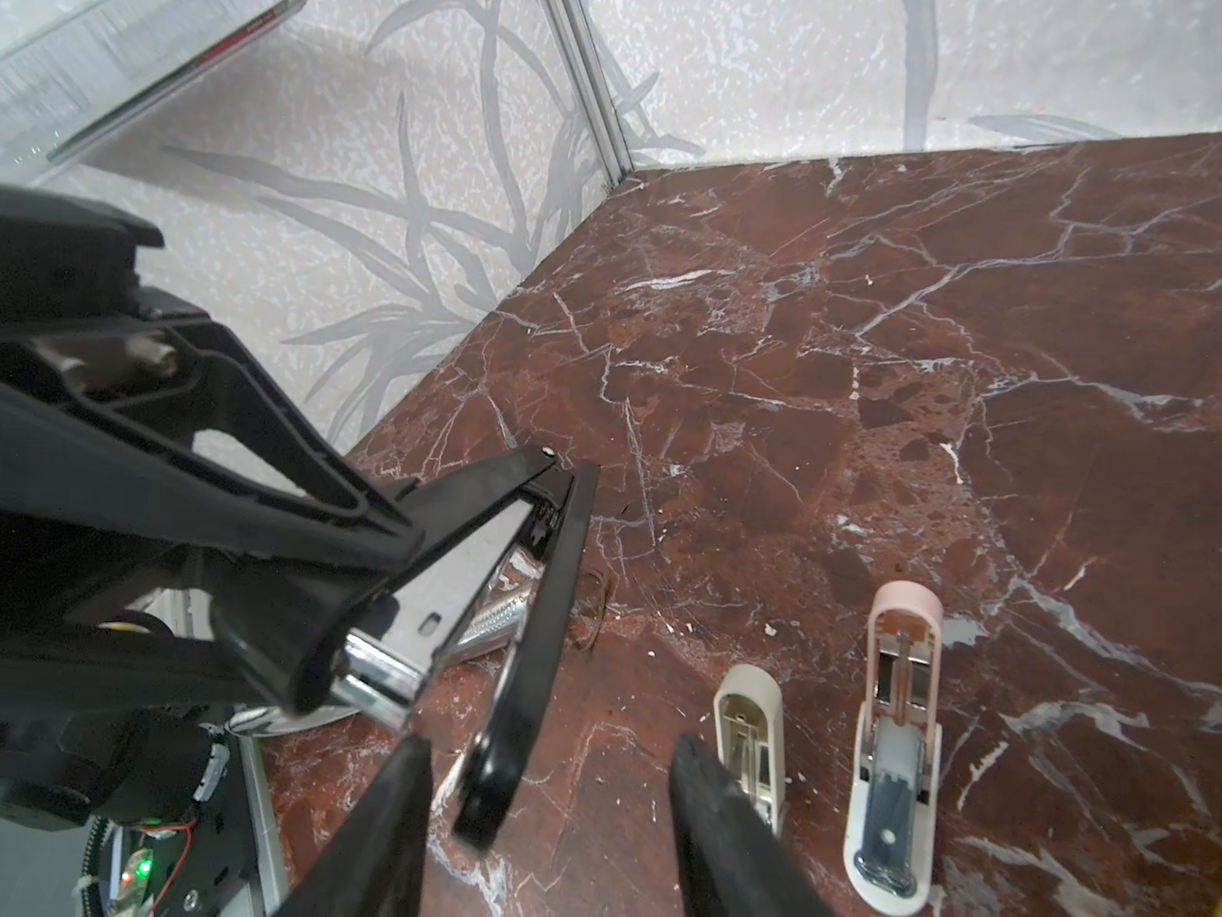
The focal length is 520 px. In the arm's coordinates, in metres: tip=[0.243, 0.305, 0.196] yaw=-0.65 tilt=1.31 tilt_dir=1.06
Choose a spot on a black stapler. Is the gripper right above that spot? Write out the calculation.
Black stapler: at (541, 612)
Going straight down, the gripper lands at: (538, 757)
Offset right in the image: about 0.000 m
Offset up in the image: about 0.028 m
Image right, in the arm's axes = (cos(yaw), sin(yaw)) = (cos(-0.65), sin(-0.65)) = (0.796, -0.605)
Image up, in the arm's axes = (-sin(yaw), cos(yaw)) = (0.605, 0.796)
Move = offset right * image right + offset up * image up = 0.000 * (0.796, -0.605) + 0.028 * (0.605, 0.796) = (0.017, 0.022) m
Target = tip + move = (0.243, 0.305) + (0.017, 0.022) = (0.260, 0.327) m
Distance to move = sqrt(0.017^2 + 0.022^2) = 0.028 m
Lined up (within 0.02 m)? 0.028 >= 0.02, so no
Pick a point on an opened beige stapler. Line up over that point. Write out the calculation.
Opened beige stapler: at (751, 730)
Going straight down, the gripper lands at: (538, 757)
Offset right in the image: about 0.024 m
Offset up in the image: about 0.043 m
Image right, in the arm's axes = (cos(yaw), sin(yaw)) = (cos(-0.65), sin(-0.65)) = (0.796, -0.605)
Image up, in the arm's axes = (-sin(yaw), cos(yaw)) = (0.605, 0.796)
Move = offset right * image right + offset up * image up = 0.024 * (0.796, -0.605) + 0.043 * (0.605, 0.796) = (0.045, 0.020) m
Target = tip + move = (0.243, 0.305) + (0.045, 0.020) = (0.288, 0.325) m
Distance to move = sqrt(0.045^2 + 0.020^2) = 0.049 m
Already lined up (within 0.02 m)? 0.049 >= 0.02, so no
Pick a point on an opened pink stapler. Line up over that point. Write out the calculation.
Opened pink stapler: at (898, 763)
Going straight down, the gripper lands at: (538, 757)
Offset right in the image: about 0.071 m
Offset up in the image: about 0.035 m
Image right, in the arm's axes = (cos(yaw), sin(yaw)) = (cos(-0.65), sin(-0.65)) = (0.796, -0.605)
Image up, in the arm's axes = (-sin(yaw), cos(yaw)) = (0.605, 0.796)
Move = offset right * image right + offset up * image up = 0.071 * (0.796, -0.605) + 0.035 * (0.605, 0.796) = (0.078, -0.015) m
Target = tip + move = (0.243, 0.305) + (0.078, -0.015) = (0.321, 0.290) m
Distance to move = sqrt(0.078^2 + (-0.015)^2) = 0.079 m
Already lined up (within 0.02 m)? 0.079 >= 0.02, so no
